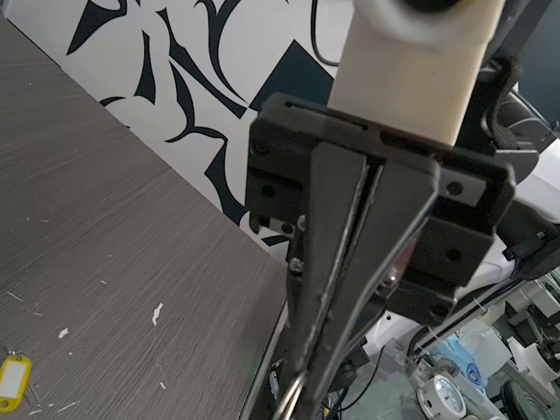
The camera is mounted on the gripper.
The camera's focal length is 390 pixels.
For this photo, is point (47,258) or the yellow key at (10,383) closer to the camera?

the yellow key at (10,383)

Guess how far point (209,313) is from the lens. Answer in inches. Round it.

~21 inches

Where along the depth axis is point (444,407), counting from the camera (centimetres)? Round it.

~68 centimetres

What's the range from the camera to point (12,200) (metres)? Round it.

~0.47 metres

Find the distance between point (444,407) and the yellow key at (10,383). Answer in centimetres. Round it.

~66 centimetres

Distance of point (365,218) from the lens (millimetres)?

~123 millimetres

